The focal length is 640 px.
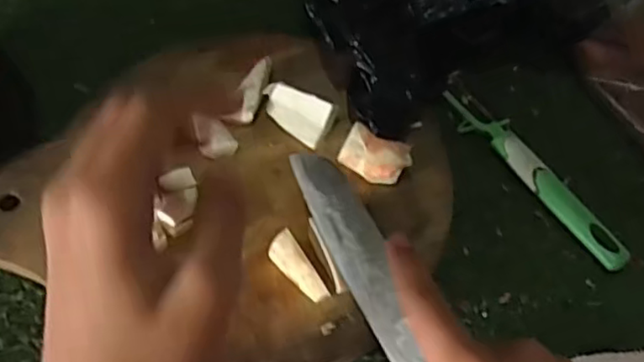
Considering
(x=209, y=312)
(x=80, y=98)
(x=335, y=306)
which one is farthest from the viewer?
(x=80, y=98)

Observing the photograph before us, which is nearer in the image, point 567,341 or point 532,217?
point 567,341

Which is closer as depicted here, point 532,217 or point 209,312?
point 209,312

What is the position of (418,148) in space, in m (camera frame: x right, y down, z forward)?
(0.062, -0.020, 0.401)

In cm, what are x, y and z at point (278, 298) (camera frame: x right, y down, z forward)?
(-2.2, 6.4, 34.9)

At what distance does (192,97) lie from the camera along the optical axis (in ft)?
1.394

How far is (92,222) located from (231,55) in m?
0.247

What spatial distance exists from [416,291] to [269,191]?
14.5 centimetres

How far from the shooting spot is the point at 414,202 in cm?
37.8

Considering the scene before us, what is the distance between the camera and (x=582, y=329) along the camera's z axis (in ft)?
1.143

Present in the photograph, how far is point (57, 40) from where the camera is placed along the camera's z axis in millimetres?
488

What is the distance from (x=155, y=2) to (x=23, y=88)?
0.382 ft

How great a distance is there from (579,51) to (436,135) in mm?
130

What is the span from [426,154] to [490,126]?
55mm

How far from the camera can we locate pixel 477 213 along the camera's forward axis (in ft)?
1.293

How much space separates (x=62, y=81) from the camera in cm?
47.1

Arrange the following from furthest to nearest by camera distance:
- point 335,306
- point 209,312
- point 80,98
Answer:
1. point 80,98
2. point 335,306
3. point 209,312

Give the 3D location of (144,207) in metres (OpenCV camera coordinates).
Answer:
(-0.062, 0.010, 0.240)

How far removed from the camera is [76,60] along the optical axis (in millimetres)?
481

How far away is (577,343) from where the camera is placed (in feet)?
1.127

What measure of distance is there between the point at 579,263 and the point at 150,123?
26.1 centimetres

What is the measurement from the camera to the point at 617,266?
1.186 ft
